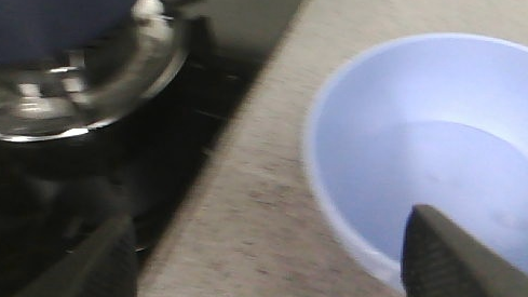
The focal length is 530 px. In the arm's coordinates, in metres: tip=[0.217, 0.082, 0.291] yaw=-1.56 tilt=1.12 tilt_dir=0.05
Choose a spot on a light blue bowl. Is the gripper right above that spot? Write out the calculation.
Light blue bowl: at (481, 129)
Spot straight below the gripper: below the picture
Error right in the picture ≈ 0.113 m
Error up in the picture ≈ 0.147 m
Picture right, in the arm's axes = (cos(yaw), sin(yaw)) = (cos(-1.56), sin(-1.56)) = (0.011, -1.000)
Picture up, in the arm's axes = (-sin(yaw), cos(yaw)) = (1.000, 0.011)
Move = error right × picture right + error up × picture up = 0.113 × (0.011, -1.000) + 0.147 × (1.000, 0.011) = (0.148, -0.111) m
Goal = tip + move = (0.217, 0.082) + (0.148, -0.111) = (0.365, -0.029) m
Length of the move = √(0.148² + (-0.111)²) = 0.185 m
Lined up (within 0.02 m)? 0.185 ≥ 0.02, so no
